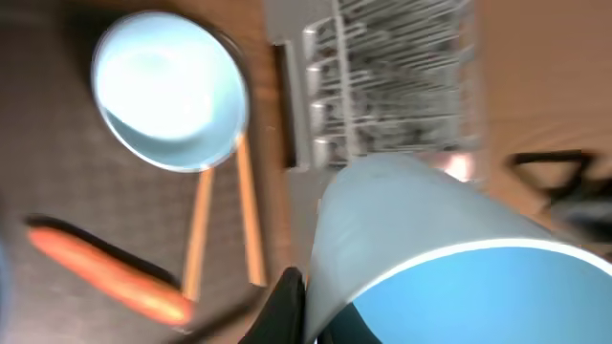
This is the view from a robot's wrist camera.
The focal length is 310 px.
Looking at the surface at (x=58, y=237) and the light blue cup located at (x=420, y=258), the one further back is the surface at (x=58, y=237).
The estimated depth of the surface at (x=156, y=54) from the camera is 258 millimetres.
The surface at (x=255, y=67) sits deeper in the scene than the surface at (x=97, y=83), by 157 millimetres.
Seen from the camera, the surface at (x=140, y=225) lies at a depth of 262 millimetres.
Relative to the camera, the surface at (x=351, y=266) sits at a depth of 70 millimetres.
